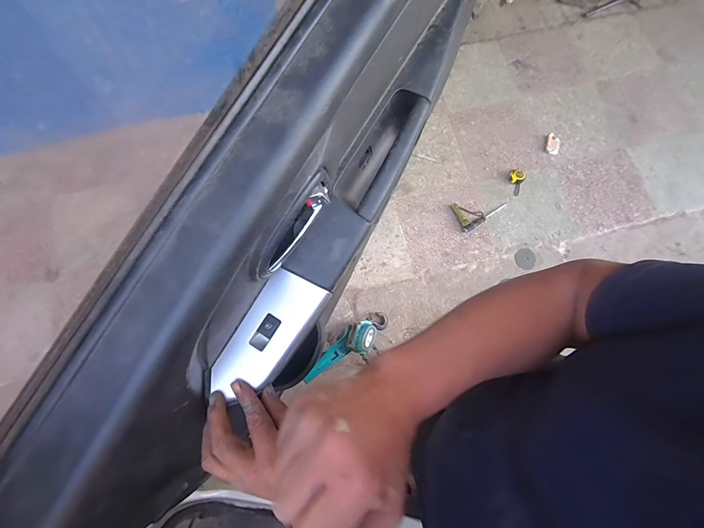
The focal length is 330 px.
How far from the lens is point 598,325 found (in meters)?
0.292

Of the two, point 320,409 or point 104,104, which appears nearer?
point 320,409

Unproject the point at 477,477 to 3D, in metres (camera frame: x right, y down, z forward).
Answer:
(0.113, 0.193, 0.294)

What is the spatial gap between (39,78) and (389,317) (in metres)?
1.803

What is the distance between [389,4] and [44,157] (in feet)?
6.246

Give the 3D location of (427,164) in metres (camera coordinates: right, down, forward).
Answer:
(0.369, -0.483, 1.583)

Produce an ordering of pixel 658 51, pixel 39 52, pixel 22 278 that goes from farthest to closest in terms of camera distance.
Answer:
1. pixel 658 51
2. pixel 22 278
3. pixel 39 52

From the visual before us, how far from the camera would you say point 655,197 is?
4.989 feet

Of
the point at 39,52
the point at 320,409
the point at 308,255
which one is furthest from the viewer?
the point at 39,52

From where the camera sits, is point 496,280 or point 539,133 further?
point 539,133

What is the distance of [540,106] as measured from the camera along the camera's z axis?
165.3 centimetres

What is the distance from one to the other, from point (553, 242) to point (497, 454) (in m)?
1.452

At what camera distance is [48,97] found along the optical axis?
1425mm

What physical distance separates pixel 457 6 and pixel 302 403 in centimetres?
52.6

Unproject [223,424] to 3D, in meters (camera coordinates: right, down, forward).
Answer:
(-0.137, 0.171, 0.347)

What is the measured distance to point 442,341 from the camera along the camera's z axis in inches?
12.31

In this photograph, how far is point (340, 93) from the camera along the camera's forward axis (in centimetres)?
29.1

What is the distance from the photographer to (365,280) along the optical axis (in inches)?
57.54

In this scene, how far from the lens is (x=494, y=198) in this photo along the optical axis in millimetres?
1516

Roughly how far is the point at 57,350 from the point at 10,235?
1845 millimetres

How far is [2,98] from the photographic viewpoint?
1.335m

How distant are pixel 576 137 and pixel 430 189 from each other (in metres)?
0.770

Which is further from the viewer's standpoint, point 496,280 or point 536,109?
point 536,109
